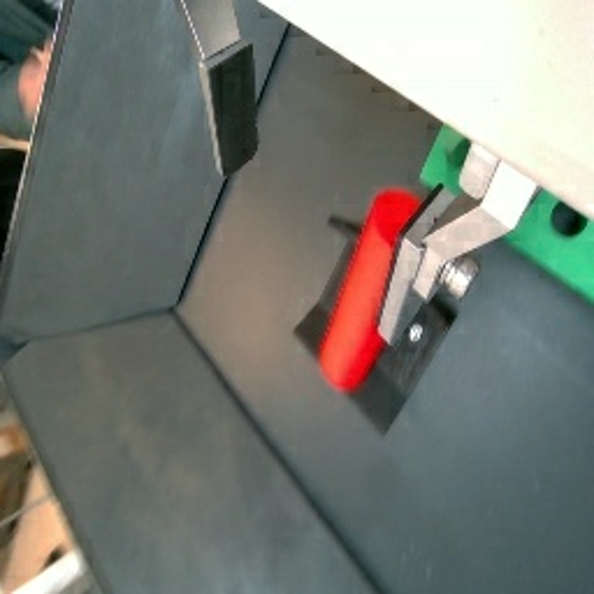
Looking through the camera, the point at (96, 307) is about 49.7 cm away.
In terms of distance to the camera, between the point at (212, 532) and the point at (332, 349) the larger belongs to the point at (212, 532).
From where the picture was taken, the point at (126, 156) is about 43.1 cm away.
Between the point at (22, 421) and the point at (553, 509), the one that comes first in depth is the point at (553, 509).
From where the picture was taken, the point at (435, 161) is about 29.8 cm away.
